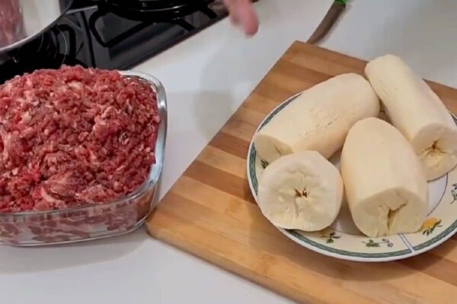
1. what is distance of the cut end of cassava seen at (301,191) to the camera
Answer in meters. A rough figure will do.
Depth: 0.90 meters.
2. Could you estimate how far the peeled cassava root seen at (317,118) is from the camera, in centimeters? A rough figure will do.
Roughly 96 centimeters.
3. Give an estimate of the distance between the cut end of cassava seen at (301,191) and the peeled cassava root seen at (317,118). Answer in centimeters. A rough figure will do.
About 9 centimeters, straight-line.
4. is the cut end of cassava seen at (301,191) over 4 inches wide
No
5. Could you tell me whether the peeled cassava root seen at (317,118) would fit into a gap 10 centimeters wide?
Yes
